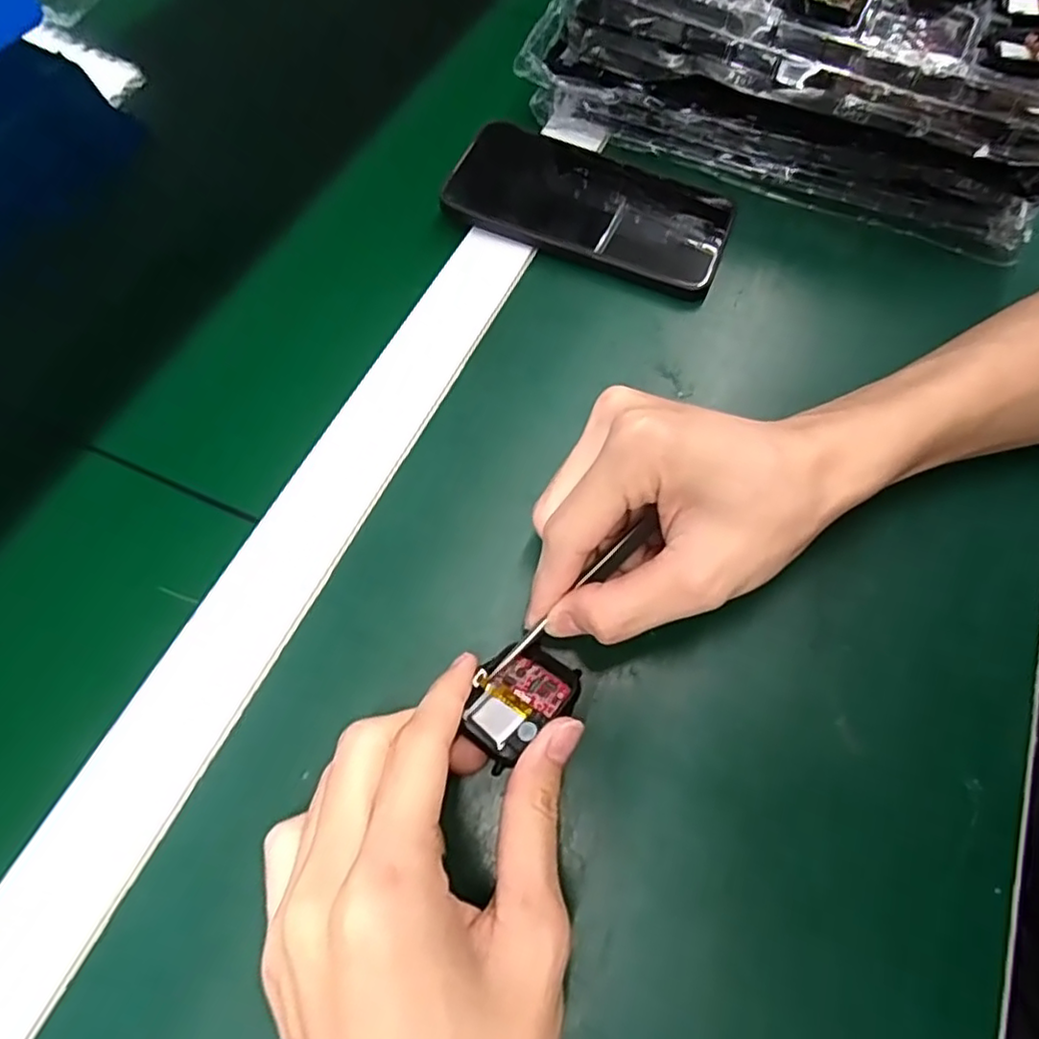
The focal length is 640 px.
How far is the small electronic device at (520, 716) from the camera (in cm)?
25.1
